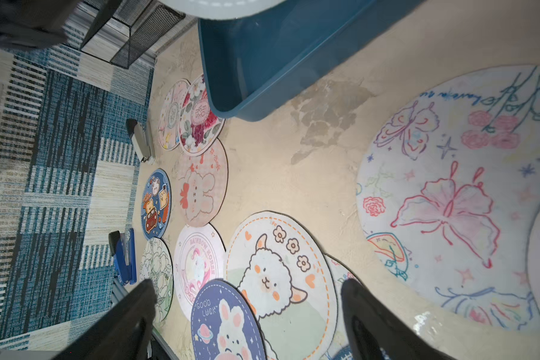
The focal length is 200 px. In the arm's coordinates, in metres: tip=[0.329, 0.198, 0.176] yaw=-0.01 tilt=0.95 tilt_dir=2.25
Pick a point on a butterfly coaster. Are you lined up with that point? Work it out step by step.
Butterfly coaster: at (450, 200)
Going straight down, the gripper lands at: (353, 257)
Gap right in the image ≈ 0.082 m
Gap up in the image ≈ 0.051 m
Image right, in the arm's axes = (cos(yaw), sin(yaw)) = (cos(-0.01), sin(-0.01)) = (1.000, -0.010)
Image up, in the arm's axes = (-sin(yaw), cos(yaw)) = (0.010, 1.000)
Move = gap right × image right + gap up × image up = 0.082 × (1.000, -0.010) + 0.051 × (0.010, 1.000) = (0.083, 0.050) m
Target = tip + move = (0.329, 0.198) + (0.083, 0.050) = (0.412, 0.248) m
Distance to move = √(0.083² + 0.050²) = 0.097 m
Lined up (within 0.02 m)? 0.097 ≥ 0.02, so no
